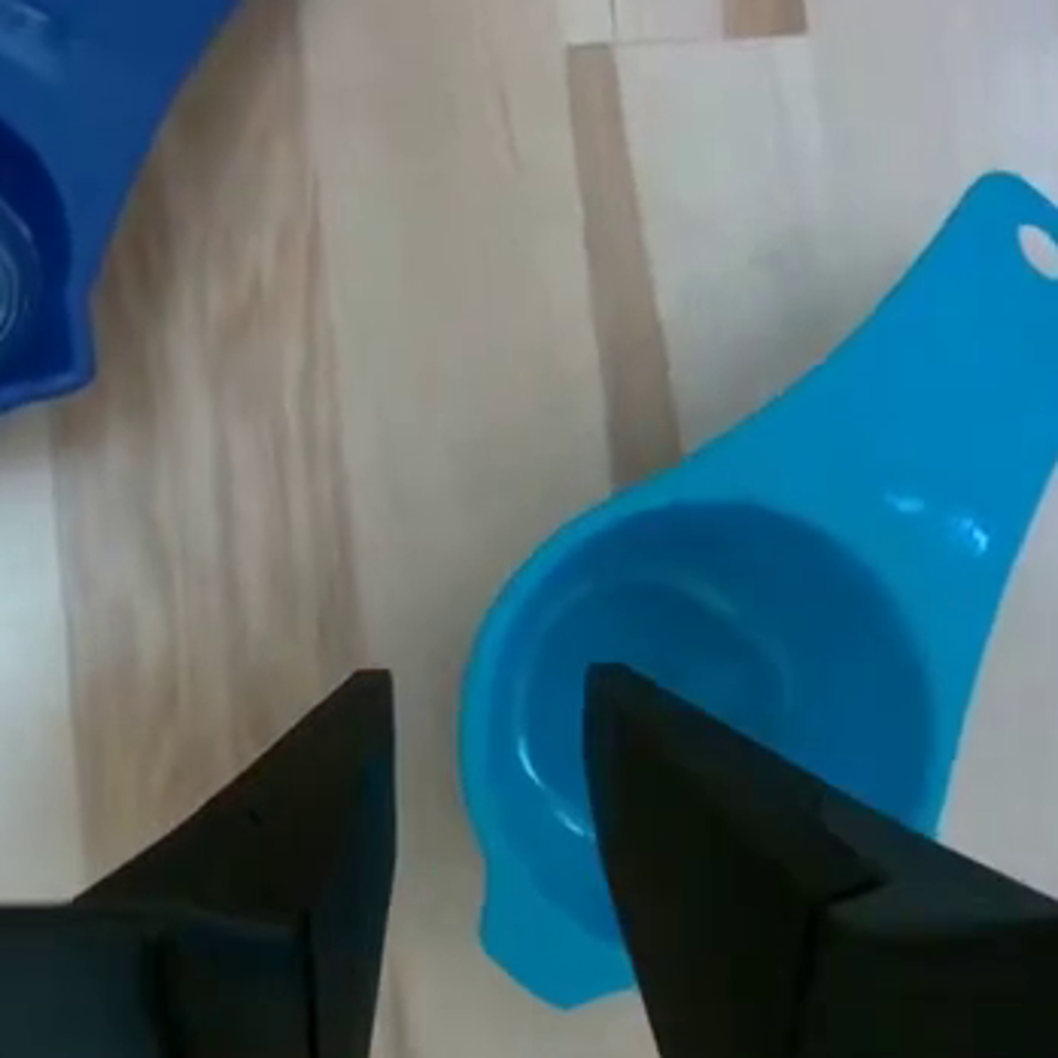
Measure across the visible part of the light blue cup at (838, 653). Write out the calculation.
Actual span: about 5.5 cm
Edges: (681, 466), (946, 783)
Span in the image = sqrt((946 - 681)^2 + (783 - 466)^2) = 413 px
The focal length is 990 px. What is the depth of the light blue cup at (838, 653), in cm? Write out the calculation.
Distance = focal length * actual span / span in the image = 990 * 5.5 / 413 = 13.2 cm
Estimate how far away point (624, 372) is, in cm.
16.6
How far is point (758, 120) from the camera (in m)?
0.171
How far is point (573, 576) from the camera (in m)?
0.137
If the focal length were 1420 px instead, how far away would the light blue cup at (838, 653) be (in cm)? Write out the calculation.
Distance = focal length * actual span / span in the image = 1420 * 5.5 / 413 = 18.9 cm
